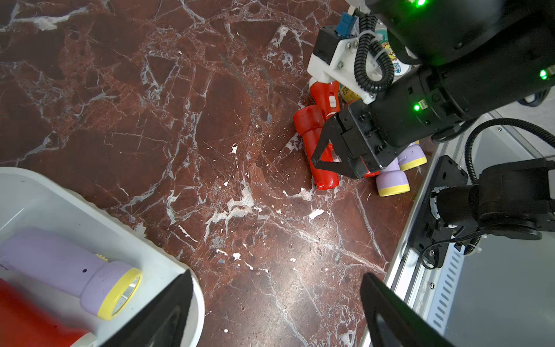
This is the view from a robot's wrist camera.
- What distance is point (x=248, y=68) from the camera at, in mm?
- 330 mm.
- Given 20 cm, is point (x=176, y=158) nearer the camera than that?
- No.
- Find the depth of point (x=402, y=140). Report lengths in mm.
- 184 mm.
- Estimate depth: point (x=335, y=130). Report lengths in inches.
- 8.0 in.
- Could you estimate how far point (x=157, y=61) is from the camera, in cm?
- 29.1 cm.
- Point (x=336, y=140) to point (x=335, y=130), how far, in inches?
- 0.4 in.
